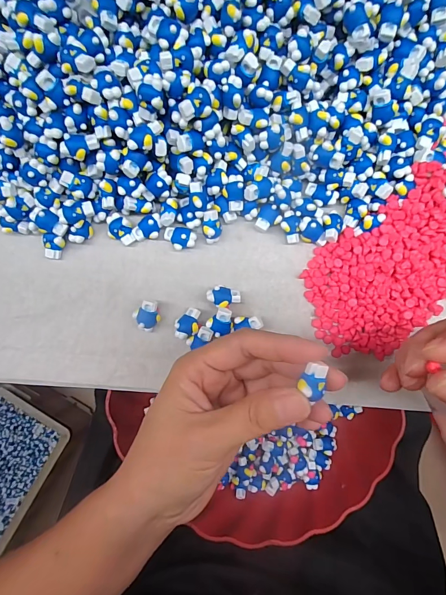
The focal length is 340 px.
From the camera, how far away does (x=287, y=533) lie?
265 millimetres

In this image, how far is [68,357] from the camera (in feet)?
0.759

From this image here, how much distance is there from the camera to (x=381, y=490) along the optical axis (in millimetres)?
313

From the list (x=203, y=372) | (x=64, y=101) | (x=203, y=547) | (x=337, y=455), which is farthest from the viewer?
(x=337, y=455)

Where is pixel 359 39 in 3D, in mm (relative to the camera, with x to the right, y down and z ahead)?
(80, -152, 201)

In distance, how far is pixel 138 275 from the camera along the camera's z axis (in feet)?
0.770

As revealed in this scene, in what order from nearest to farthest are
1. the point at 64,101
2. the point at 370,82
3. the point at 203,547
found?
the point at 64,101 < the point at 370,82 < the point at 203,547

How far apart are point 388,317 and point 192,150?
165 mm

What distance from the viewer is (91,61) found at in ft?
0.607

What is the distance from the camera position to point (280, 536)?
263 millimetres

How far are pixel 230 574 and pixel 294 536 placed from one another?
0.055 metres

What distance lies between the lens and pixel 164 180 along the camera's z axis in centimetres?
21.6

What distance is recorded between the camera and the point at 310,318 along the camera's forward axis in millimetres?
233

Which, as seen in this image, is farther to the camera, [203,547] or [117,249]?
[203,547]

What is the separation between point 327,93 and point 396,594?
1.224ft

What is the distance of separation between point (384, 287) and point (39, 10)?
257 millimetres

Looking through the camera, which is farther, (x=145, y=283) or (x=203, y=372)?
(x=145, y=283)

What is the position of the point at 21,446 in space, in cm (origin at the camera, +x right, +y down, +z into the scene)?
(-53.6, 39.6, 90.7)

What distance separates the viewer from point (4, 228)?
0.228 metres

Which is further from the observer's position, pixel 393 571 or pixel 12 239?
pixel 393 571

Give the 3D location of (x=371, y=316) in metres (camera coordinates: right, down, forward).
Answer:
(0.098, 0.013, 0.226)

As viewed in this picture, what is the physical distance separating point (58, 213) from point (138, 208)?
5.0 cm

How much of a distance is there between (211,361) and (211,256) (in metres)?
0.087
